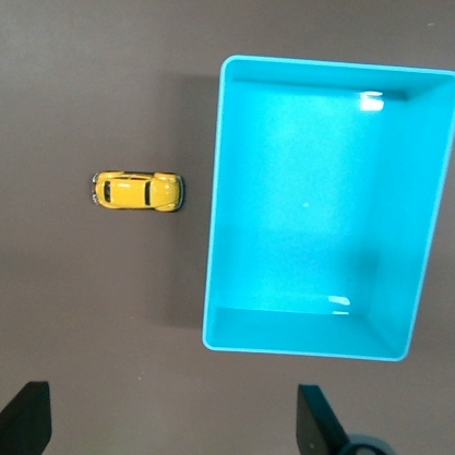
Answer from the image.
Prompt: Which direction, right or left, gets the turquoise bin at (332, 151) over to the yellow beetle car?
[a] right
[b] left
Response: [b]

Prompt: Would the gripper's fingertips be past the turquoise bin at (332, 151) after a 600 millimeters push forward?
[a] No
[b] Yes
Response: [b]

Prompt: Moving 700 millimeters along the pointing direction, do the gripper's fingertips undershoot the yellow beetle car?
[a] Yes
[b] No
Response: [b]

